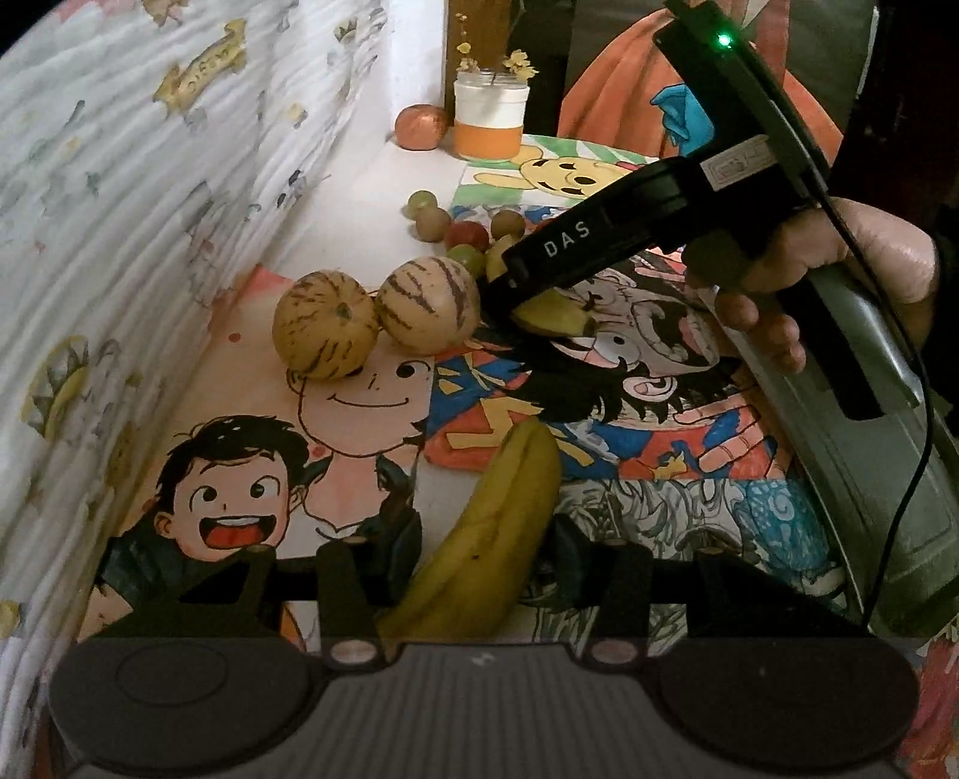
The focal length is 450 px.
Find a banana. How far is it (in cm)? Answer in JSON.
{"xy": [551, 314], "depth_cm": 22.9}
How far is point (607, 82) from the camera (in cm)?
58.5
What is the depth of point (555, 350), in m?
0.24
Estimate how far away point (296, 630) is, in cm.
13.7
